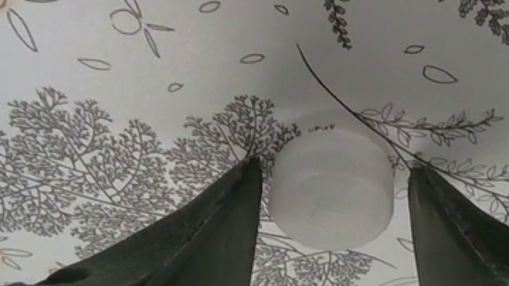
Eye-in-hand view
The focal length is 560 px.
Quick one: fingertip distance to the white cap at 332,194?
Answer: around 1.3 cm
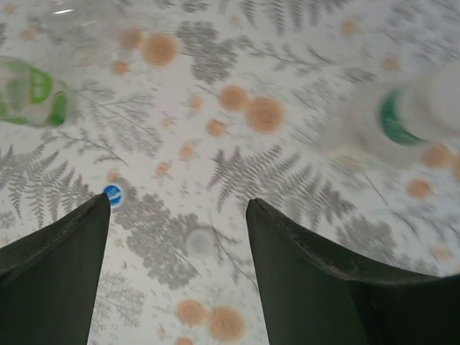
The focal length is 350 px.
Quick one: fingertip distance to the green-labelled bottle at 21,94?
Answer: around 24.6 cm
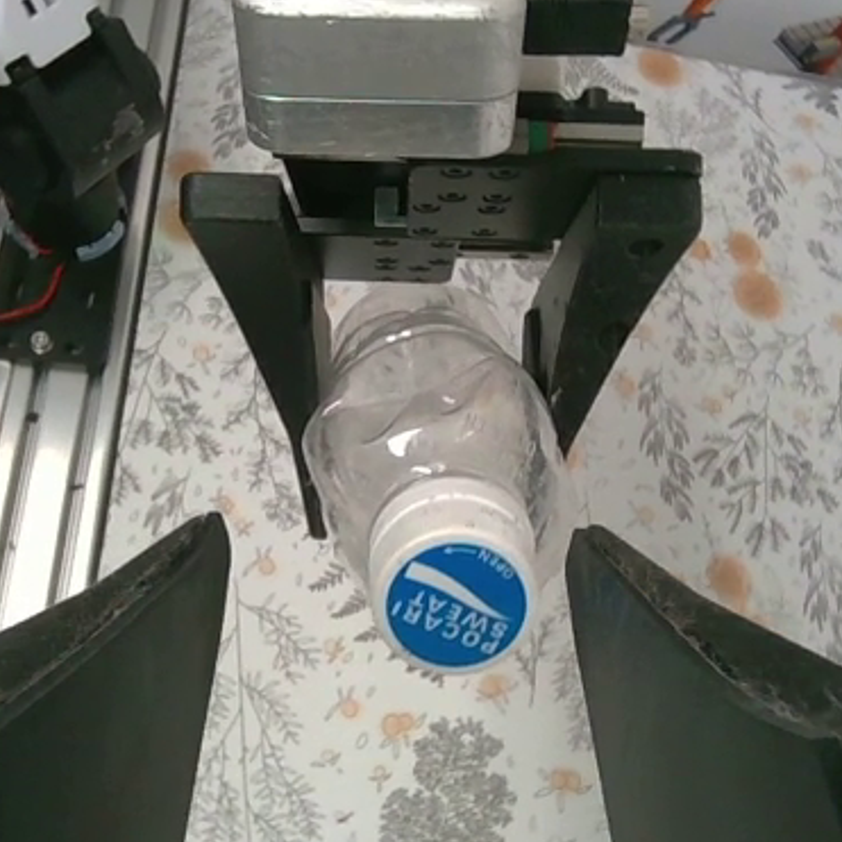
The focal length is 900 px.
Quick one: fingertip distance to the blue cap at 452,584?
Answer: around 1.2 cm
